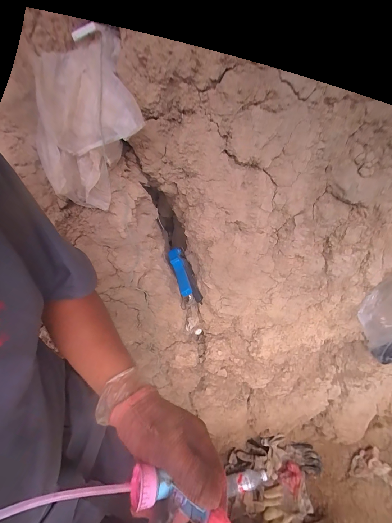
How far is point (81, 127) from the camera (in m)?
0.32
